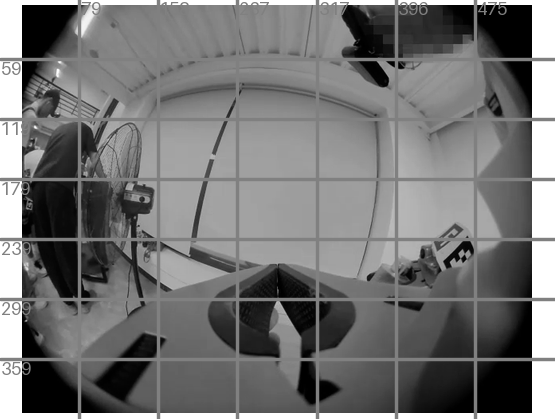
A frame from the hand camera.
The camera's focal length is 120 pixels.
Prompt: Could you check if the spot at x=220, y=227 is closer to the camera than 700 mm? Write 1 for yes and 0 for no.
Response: 0

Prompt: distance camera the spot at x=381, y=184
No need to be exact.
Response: about 1015 mm

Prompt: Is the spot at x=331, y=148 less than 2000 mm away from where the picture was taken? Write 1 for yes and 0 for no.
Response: 1

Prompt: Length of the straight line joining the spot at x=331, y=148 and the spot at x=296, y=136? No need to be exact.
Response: about 377 mm

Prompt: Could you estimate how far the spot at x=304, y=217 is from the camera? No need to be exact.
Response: about 1067 mm

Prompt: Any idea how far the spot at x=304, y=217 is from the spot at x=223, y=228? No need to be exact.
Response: about 755 mm

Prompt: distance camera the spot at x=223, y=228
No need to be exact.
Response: about 1073 mm

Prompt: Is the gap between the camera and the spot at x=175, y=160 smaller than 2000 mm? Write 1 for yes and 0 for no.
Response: 1

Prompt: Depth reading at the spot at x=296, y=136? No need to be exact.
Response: about 1084 mm

